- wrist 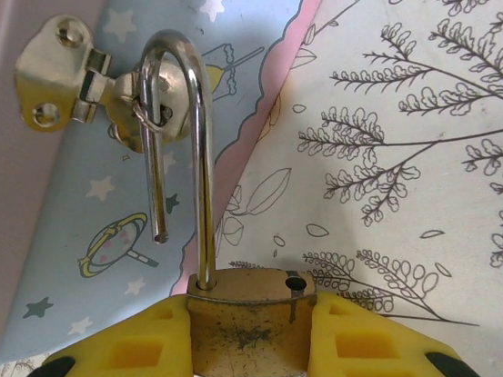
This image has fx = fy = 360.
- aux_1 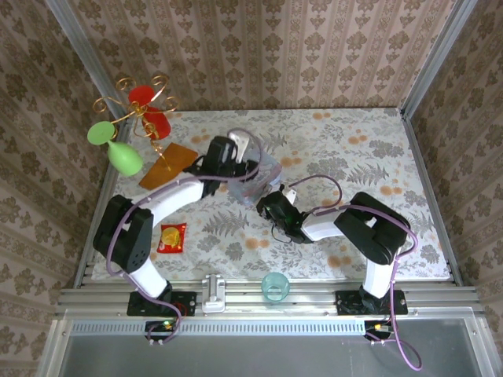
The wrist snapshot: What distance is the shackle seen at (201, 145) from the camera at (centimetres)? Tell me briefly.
Around 7.6 cm.
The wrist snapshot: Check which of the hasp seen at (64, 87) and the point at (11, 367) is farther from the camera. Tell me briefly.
It's the point at (11, 367).
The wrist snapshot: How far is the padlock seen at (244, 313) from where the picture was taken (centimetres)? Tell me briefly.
Somewhere near 8.0 cm.
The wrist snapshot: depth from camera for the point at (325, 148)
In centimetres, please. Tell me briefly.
Around 10.0 cm.
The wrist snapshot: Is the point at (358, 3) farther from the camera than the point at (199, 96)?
Yes
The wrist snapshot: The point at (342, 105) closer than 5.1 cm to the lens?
No
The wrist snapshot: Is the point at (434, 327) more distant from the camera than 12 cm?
No
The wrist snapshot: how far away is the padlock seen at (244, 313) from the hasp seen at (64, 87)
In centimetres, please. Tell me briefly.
Estimated: 6.2 cm.
